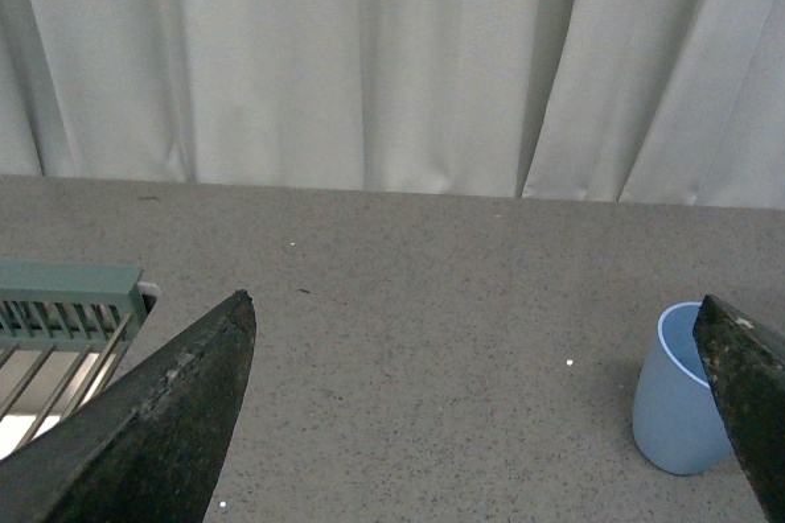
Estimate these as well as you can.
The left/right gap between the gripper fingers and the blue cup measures 15.0 centimeters to the right.
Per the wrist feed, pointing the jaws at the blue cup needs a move down.
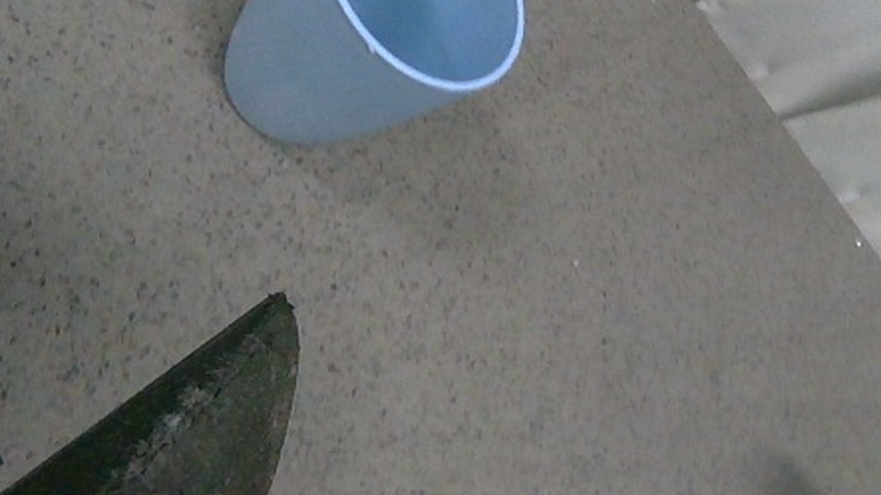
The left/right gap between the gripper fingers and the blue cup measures 7.5 centimeters to the left.
